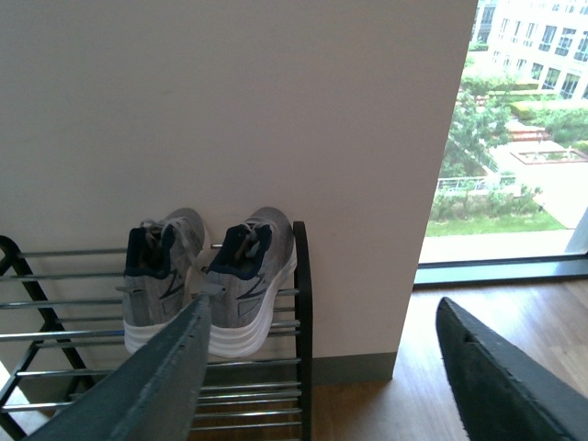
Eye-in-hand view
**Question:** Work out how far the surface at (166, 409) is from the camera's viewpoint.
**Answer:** 7.6 cm

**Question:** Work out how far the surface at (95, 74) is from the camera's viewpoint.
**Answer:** 48.7 cm

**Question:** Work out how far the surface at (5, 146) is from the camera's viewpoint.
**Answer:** 53.9 cm

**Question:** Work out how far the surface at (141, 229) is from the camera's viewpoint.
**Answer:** 47.1 cm

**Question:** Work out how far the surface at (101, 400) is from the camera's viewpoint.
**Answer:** 6.2 cm

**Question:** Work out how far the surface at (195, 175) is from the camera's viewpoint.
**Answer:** 57.5 cm

